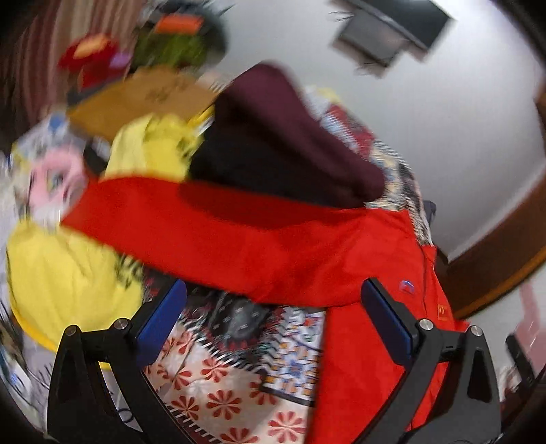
Query: Camera-to-point (109,150) range in cm? A rough figure will do.
Result: Roughly 36 centimeters
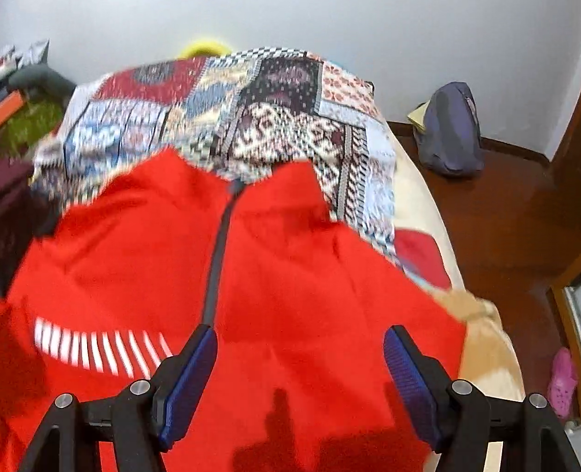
Query: Camera-to-point (297,303) range in cm? A rough figure will do.
Result: Roughly 23 centimeters
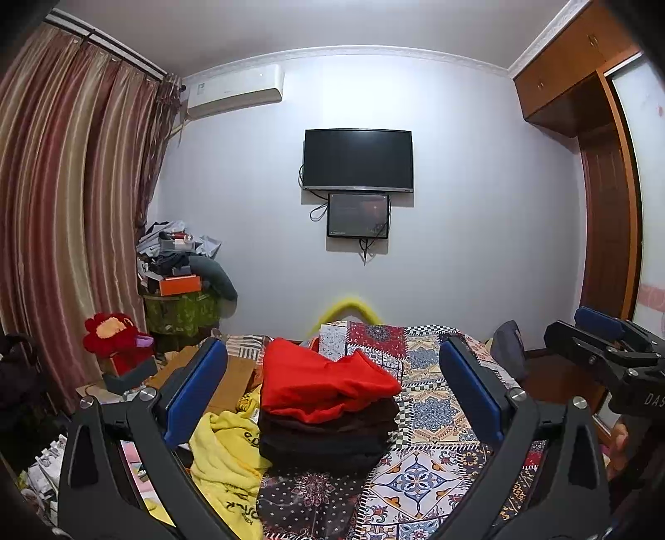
Query: Camera-to-point (429,119) range in cm? A rough figure will do.
Result: Roughly 157 centimeters
